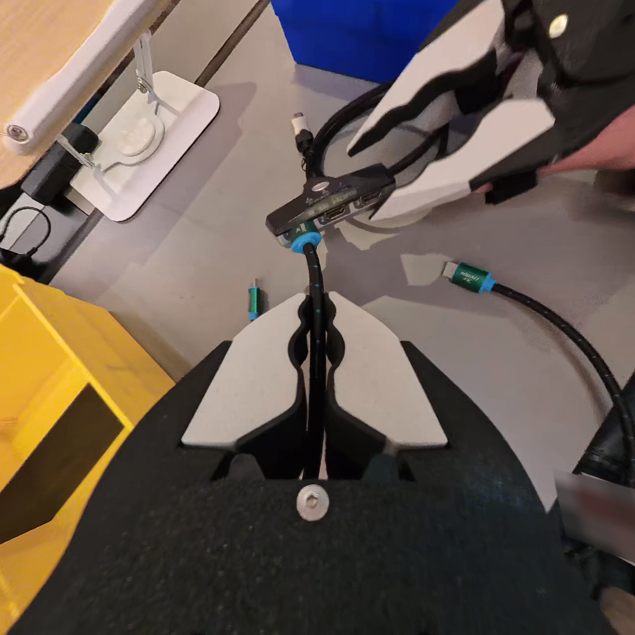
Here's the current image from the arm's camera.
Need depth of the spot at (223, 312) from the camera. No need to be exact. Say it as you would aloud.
twenty-nine centimetres
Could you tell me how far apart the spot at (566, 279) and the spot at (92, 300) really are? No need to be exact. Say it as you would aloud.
fifty-one centimetres
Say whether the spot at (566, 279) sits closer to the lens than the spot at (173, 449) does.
no
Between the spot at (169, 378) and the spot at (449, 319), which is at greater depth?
the spot at (169, 378)
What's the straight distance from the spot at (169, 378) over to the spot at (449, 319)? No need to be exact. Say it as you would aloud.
twenty-nine centimetres
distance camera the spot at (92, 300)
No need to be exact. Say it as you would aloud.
thirty-four centimetres
